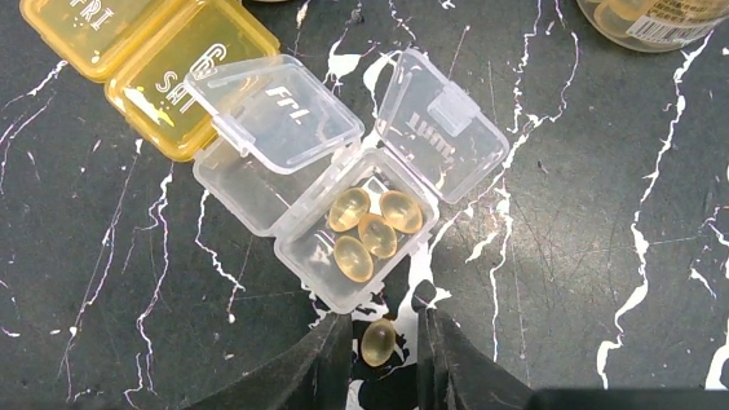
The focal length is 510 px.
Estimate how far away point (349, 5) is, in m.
0.153
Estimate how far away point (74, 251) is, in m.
0.151
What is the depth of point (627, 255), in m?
0.155
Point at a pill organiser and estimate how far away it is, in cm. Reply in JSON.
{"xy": [286, 153], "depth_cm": 10.7}
